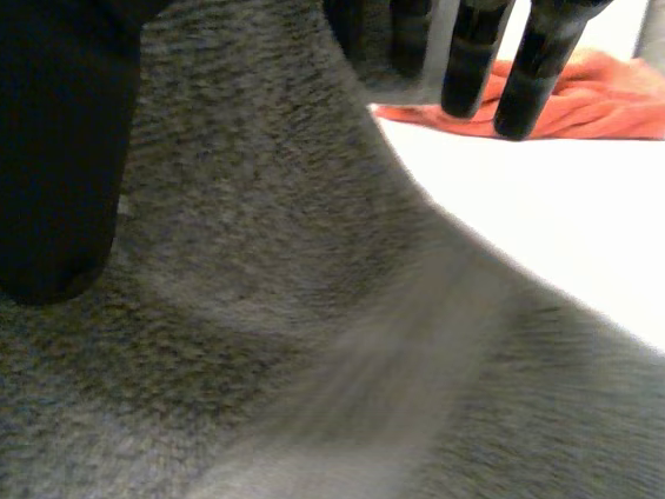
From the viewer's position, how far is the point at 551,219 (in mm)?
284

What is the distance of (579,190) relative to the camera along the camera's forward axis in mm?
328

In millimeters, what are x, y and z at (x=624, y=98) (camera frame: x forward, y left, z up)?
(479, -304, 157)

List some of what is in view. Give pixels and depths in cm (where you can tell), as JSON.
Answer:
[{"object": "white table", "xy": [565, 225], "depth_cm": 27.7}, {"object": "orange cloth", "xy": [612, 101], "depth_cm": 45.5}, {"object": "grey towel", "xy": [306, 331]}]

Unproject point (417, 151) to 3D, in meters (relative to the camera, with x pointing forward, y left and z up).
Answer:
(0.424, -0.077, 0.090)

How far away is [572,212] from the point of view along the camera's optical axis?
292 millimetres

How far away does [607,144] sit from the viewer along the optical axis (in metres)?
0.437

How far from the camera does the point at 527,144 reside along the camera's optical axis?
43.7cm

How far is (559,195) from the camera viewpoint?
31.6 cm

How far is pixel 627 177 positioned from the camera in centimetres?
35.2

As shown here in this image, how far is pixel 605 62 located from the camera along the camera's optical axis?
0.569m
